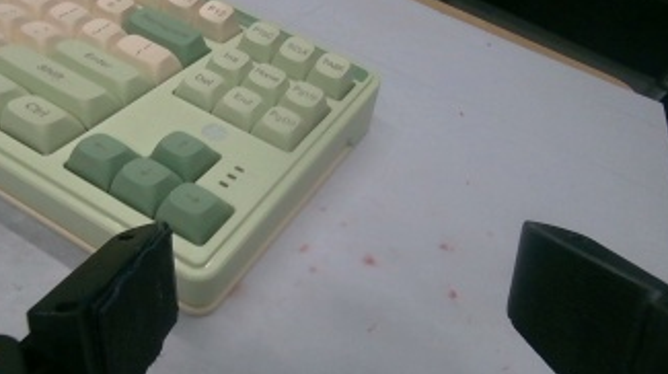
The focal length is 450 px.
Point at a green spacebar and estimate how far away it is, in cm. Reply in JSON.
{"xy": [33, 70], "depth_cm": 16.8}
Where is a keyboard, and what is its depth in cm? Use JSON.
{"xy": [136, 105], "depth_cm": 17.7}
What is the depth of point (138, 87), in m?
0.180
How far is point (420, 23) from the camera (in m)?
0.377
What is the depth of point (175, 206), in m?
0.142
